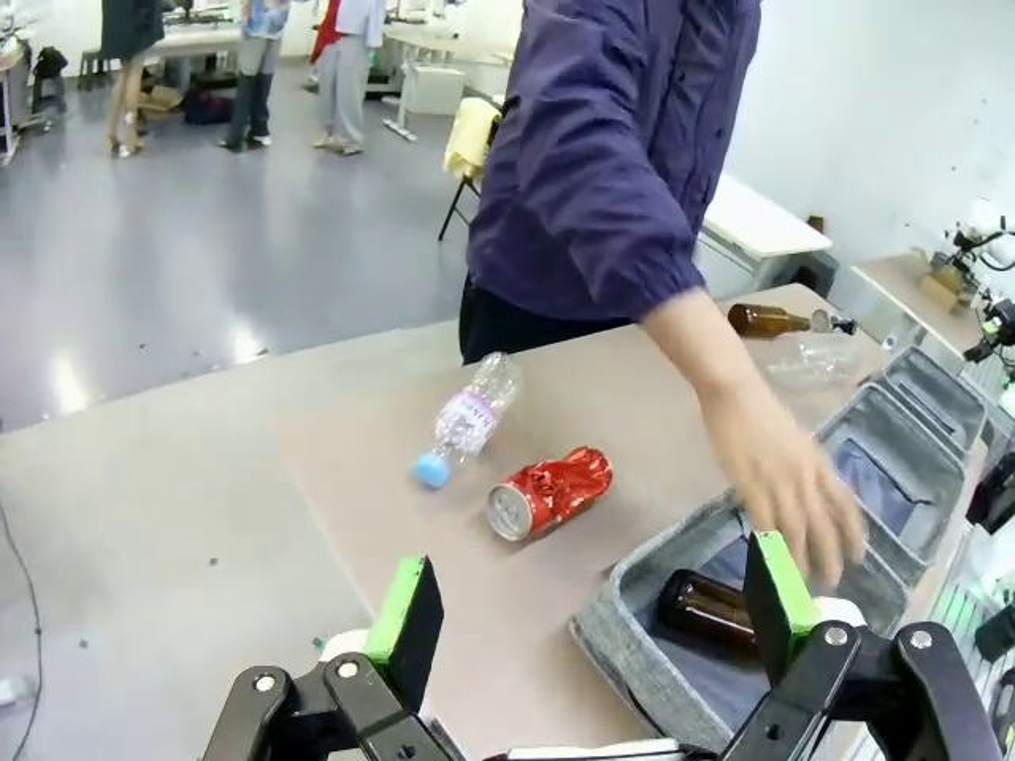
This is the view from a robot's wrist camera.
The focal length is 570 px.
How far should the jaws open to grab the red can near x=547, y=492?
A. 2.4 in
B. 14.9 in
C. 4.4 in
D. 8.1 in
A.
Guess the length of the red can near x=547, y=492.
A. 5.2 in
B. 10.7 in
A.
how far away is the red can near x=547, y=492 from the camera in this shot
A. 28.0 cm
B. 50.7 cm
B.
